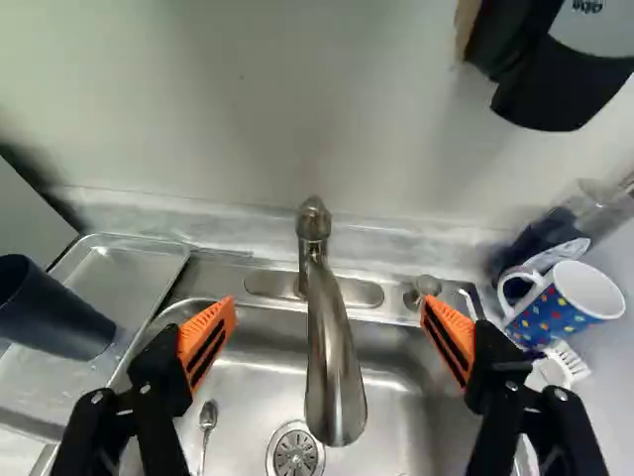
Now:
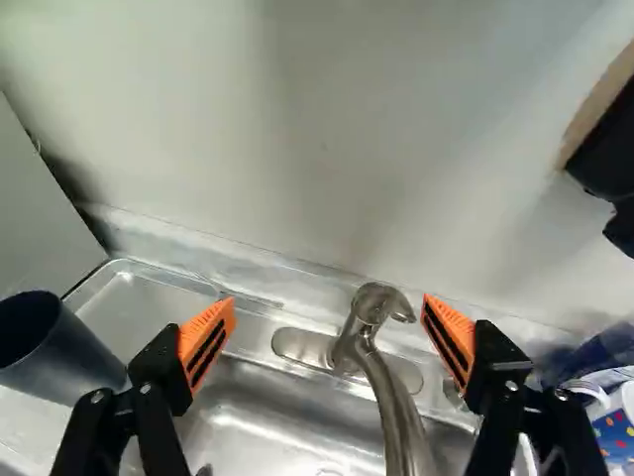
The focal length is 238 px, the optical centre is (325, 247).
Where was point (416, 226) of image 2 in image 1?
[349, 148]
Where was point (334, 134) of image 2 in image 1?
[245, 62]
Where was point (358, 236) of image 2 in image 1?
[301, 170]
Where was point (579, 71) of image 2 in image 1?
out of view
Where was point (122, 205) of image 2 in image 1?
[81, 182]
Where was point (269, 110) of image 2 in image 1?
[180, 49]
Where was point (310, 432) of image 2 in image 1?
[298, 361]
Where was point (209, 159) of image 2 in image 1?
[142, 114]
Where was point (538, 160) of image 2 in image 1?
[436, 53]
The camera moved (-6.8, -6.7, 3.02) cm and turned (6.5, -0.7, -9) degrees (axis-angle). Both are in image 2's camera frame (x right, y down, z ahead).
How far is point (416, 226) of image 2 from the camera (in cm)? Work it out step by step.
In image 1: (349, 148)
Lens distortion: small
Without the rotation = (349, 148) rotated by (-6.5, 0.7, 9) degrees = (364, 183)
Shift in x = 364 - 416 = -52 px
Pixels from centre = 364 - 325 = 39 px
Depth = (focal length * move right - pixels from centre * move ahead) / shift = (238 * (-6.8) - 39 * 3.02) / (-52) = (-1618.4 - 117.78) / (-52) = -1736.18 / (-52) = 33.4 cm
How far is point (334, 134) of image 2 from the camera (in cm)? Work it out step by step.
In image 1: (245, 62)
Lens distortion: small
Without the rotation = (245, 62) rotated by (-6.5, 0.7, 9) degrees = (280, 94)
Shift in x = 280 - 334 = -54 px
Pixels from centre = 280 - 325 = -45 px
Depth = (focal length * move right - pixels from centre * move ahead) / shift = (238 * (-6.8) - (-45) * 3.02) / (-54) = (-1618.4 - (-135.9)) / (-54) = -1482.5 / (-54) = 27.5 cm
